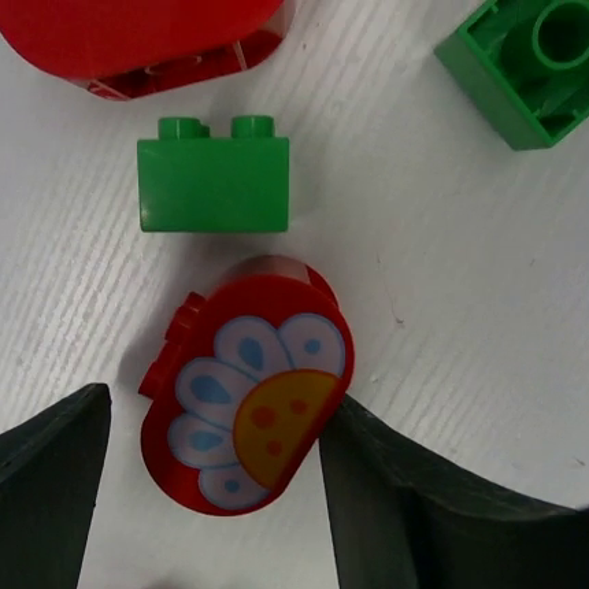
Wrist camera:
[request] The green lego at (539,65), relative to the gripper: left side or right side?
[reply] Right.
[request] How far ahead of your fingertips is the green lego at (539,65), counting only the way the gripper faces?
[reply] 30 millimetres.
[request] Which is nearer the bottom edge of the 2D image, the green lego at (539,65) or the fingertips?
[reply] The fingertips.
